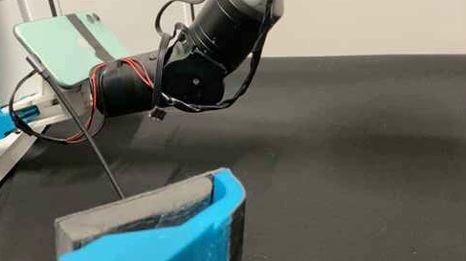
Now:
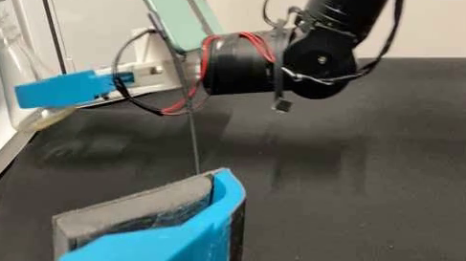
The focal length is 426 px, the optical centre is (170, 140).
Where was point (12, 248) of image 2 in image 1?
[18, 253]
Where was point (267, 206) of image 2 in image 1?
[282, 209]
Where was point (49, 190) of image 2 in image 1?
[55, 193]
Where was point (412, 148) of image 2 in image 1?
[433, 148]
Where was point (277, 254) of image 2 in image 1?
out of view
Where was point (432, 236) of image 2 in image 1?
[459, 242]
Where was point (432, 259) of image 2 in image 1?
out of view
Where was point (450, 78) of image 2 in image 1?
out of view
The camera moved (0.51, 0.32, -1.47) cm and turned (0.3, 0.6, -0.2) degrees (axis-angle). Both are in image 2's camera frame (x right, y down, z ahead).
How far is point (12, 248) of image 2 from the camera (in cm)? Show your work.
In image 1: (18, 253)
Lens distortion: small
Without the rotation = (18, 253) rotated by (-0.3, -0.6, 0.2) degrees = (12, 255)
Parallax in y = 255 - 248 = 7 px, too small to triangulate
Depth: about 36.9 cm
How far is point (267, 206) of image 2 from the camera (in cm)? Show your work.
In image 1: (282, 209)
Lens distortion: small
Without the rotation = (282, 209) rotated by (-0.3, -0.6, 0.2) degrees = (277, 211)
Parallax in x = 277 - 267 = 10 px
Pixels from centre = 277 - 170 = 107 px
Depth = (focal length * move right - pixels from centre * move ahead) / parallax = (426 * 0.51 - 107 * (-1.47)) / 10 = (217.26 - (-157.29)) / 10 = 374.55 / 10 = 37.5 cm
